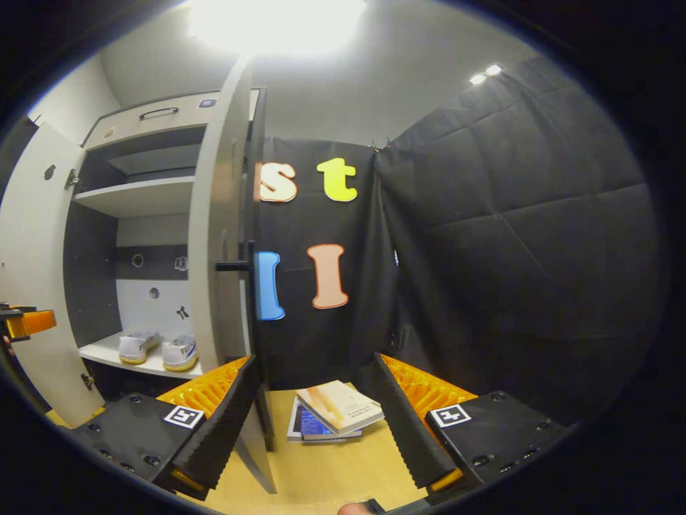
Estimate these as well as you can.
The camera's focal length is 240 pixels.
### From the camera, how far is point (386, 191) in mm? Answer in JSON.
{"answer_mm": 1112}

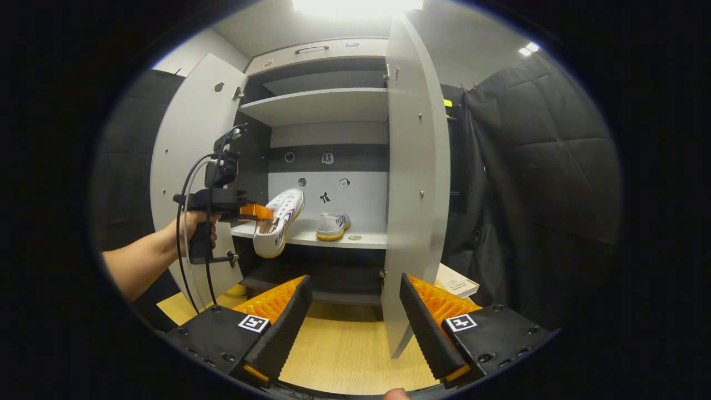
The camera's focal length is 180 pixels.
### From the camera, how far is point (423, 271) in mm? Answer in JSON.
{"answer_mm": 154}

